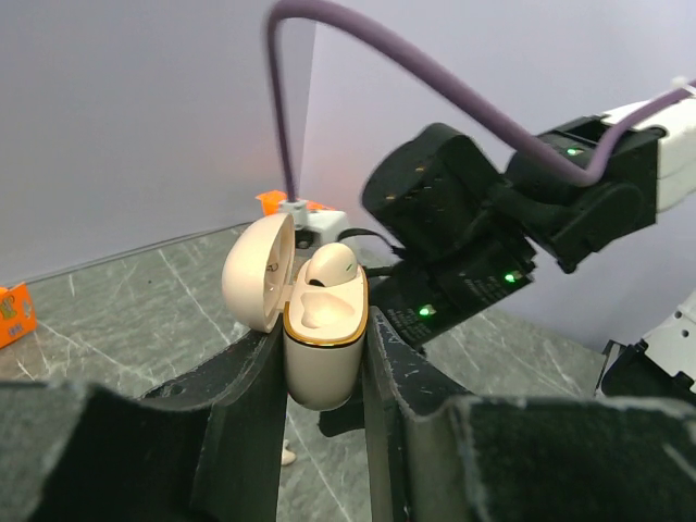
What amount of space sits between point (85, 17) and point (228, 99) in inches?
10.19

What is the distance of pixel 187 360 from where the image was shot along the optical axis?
525mm

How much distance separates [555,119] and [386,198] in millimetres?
549

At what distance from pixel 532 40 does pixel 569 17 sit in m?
0.05

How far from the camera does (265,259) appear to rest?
0.347ft

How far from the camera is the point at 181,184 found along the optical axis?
793 mm

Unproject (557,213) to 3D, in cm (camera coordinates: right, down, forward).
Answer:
(11.8, -2.8, 23.7)

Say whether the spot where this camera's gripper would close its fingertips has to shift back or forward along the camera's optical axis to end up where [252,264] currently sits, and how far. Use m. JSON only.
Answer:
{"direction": "back", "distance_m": 0.045}

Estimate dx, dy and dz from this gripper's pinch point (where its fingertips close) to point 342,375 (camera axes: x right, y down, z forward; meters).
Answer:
(0.005, 0.011, -0.039)

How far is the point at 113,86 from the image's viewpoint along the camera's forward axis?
0.64 metres

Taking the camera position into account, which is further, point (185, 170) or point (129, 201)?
point (185, 170)

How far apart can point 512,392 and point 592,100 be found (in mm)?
434

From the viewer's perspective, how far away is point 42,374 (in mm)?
474

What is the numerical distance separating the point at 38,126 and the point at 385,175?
58.1 centimetres

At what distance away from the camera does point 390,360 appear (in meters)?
0.09

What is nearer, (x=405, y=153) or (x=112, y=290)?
(x=405, y=153)

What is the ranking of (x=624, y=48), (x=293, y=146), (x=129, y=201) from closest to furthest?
(x=624, y=48) → (x=129, y=201) → (x=293, y=146)

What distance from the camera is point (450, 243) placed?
0.798 feet

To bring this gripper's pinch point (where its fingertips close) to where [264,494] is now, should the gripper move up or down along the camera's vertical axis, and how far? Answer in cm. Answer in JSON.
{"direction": "down", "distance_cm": 3.6}

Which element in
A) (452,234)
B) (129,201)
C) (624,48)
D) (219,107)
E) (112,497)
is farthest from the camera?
(219,107)

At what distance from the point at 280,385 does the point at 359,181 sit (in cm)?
82.5

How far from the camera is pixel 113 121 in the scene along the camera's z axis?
65.8 cm

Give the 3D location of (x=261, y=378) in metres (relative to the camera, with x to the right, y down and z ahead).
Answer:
(-0.018, 0.025, 0.092)

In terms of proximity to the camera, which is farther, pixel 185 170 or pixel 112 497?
pixel 185 170

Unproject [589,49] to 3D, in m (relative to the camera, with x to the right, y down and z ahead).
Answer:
(0.346, -0.304, 0.598)

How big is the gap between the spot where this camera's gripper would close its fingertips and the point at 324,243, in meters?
0.16

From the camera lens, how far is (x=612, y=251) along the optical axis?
656 mm
